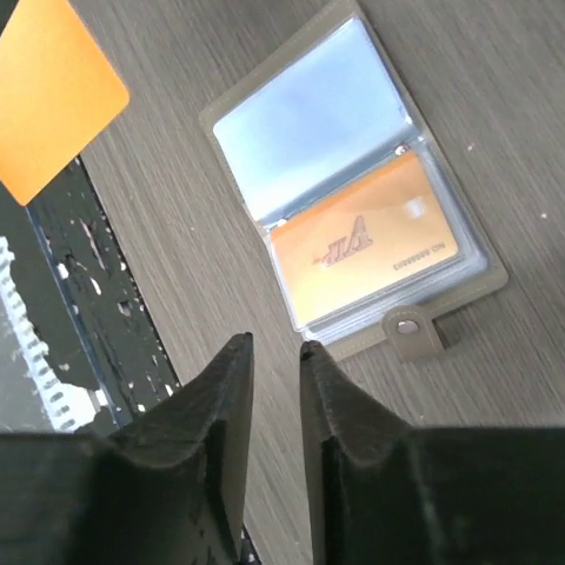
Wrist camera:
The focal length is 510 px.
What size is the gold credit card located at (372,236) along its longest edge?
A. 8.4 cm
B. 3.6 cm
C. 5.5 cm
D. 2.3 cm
A
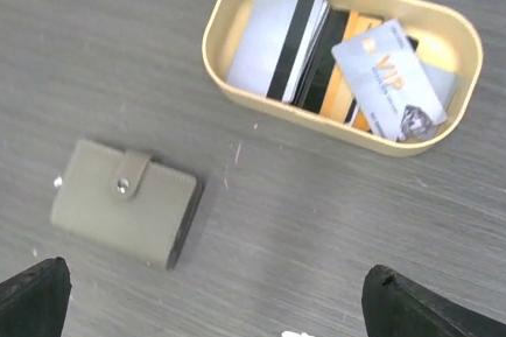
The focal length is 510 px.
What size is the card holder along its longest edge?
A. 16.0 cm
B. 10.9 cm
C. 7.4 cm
B
